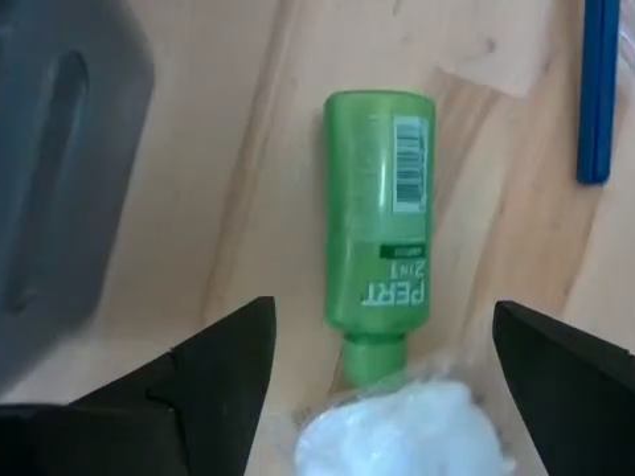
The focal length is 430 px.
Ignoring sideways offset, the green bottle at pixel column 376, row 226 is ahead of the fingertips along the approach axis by 3 centimeters.
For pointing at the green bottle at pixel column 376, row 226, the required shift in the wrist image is up.
